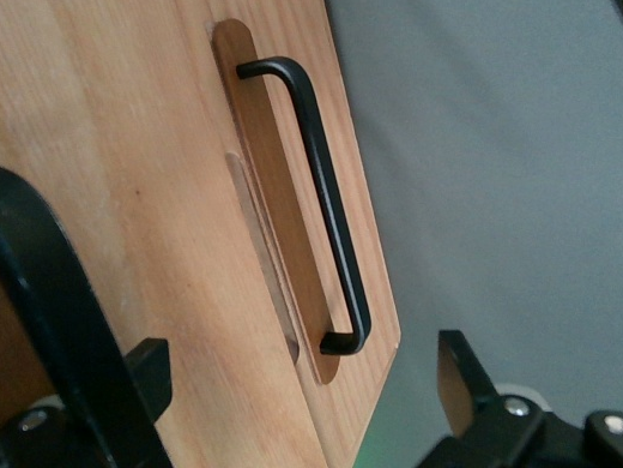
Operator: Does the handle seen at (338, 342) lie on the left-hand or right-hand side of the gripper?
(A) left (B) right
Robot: (B)
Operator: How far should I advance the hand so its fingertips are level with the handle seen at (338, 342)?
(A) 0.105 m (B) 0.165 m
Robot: (A)
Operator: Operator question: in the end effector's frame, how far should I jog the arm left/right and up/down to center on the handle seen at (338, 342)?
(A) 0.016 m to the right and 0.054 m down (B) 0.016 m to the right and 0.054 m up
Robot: (A)
